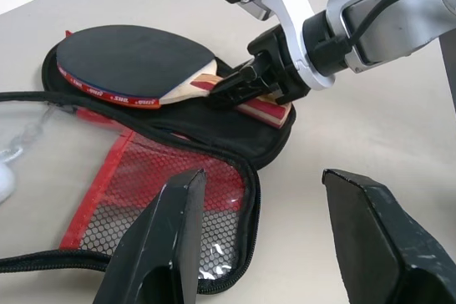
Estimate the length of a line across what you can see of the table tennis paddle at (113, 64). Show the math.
True size ≈ 15.9 cm
Opposite edges: (57, 57), (218, 77)
Size in pixels = √((218 - 57)² + (77 - 57)²) = 162 px
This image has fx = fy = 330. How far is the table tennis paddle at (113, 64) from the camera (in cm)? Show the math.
Distance = focal length · true size / size in pixels = 330 · 15.9 / 162 = 32.4 cm
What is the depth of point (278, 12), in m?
0.25
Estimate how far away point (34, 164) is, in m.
0.25
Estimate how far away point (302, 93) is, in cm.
28.3
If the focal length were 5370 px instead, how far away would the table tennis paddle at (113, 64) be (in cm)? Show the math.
Distance = focal length · true size / size in pixels = 5370 · 15.9 / 162 = 527.1 cm
